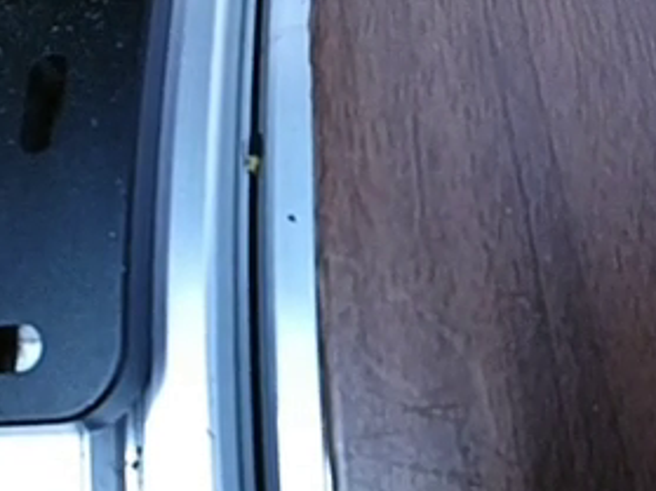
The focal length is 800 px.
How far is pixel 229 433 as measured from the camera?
10.3 cm

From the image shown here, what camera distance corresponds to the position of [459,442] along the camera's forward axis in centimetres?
9.9

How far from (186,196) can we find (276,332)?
0.077 feet

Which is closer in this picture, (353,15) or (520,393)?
(520,393)

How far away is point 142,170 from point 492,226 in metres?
0.049

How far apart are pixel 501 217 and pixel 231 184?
0.038m

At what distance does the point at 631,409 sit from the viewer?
0.320ft

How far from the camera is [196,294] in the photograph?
0.354 feet

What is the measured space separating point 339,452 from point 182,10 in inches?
2.84

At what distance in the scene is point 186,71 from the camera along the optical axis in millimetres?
119

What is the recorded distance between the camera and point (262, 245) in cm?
11.2

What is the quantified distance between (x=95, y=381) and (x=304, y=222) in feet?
0.117

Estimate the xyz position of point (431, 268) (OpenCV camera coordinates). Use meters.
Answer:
(0.014, 0.003, 0.107)

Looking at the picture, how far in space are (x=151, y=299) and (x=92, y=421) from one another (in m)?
0.018

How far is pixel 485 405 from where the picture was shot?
10.0 centimetres

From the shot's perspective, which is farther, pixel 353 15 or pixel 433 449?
pixel 353 15

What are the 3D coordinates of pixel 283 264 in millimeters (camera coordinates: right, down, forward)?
(-6, 3, 110)

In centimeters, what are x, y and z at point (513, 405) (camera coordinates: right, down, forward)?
(2.4, 2.1, 10.0)

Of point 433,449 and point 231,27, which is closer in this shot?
point 433,449

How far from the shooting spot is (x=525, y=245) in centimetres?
10.7

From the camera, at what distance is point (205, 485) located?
0.328 ft
